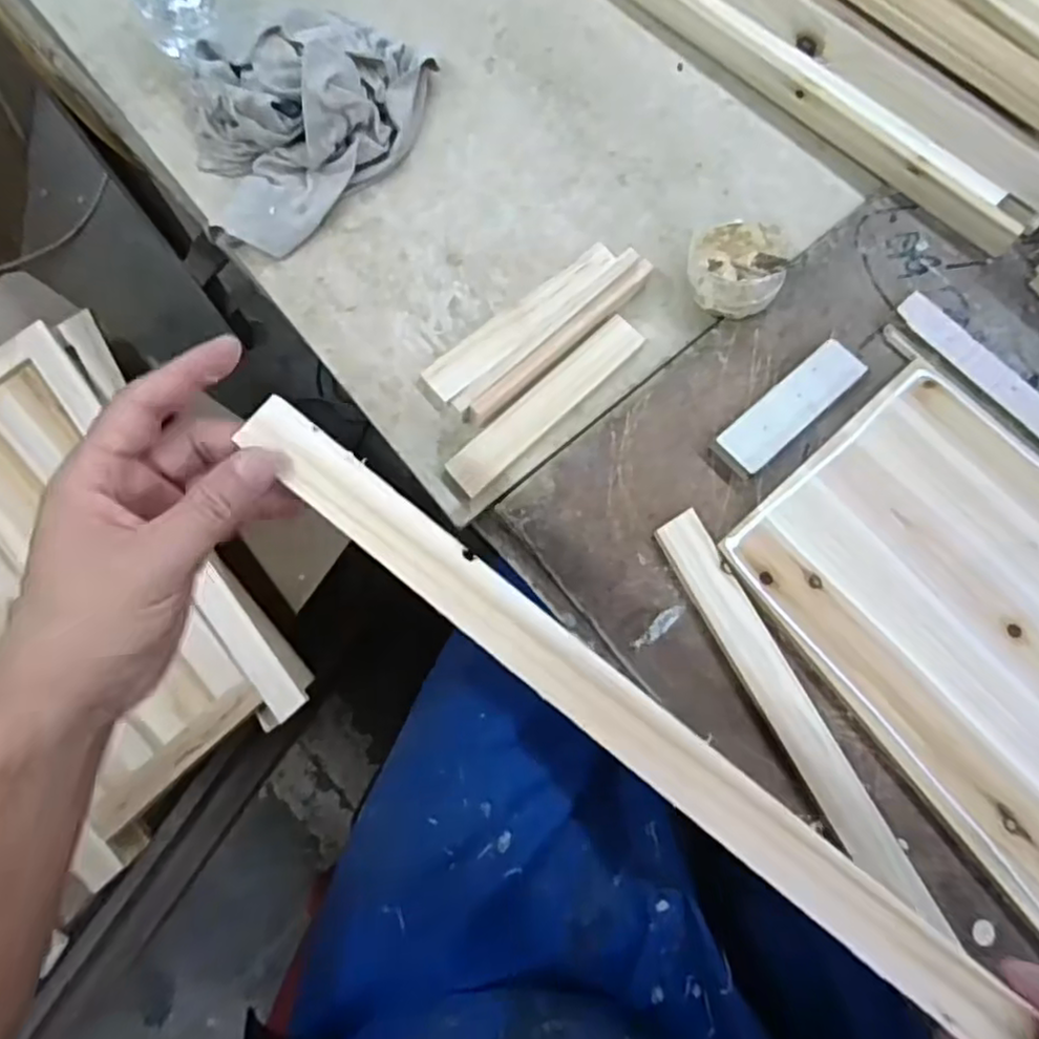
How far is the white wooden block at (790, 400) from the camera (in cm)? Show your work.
Edge pixels: (728, 463), (850, 351)
Real size ~ 10.7 cm
Size in the image = sqrt((850 - 728)**2 + (463 - 351)**2) = 166 px
Focal length ~ 700 px
Distance = focal length * real size / size in the image = 700 * 10.7 / 166 = 45.1 cm
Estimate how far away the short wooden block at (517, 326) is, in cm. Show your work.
Edge pixels: (432, 400), (605, 244)
Real size ~ 15.6 cm
Size in the image = sqrt((605 - 432)**2 + (400 - 244)**2) = 233 px
Distance = focal length * real size / size in the image = 700 * 15.6 / 233 = 46.9 cm
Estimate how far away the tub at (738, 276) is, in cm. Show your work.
Edge pixels: (687, 261), (790, 261)
Real size ~ 7.1 cm
Size in the image = 790 - 687 = 103 px
Distance = focal length * real size / size in the image = 700 * 7.1 / 103 = 48.3 cm
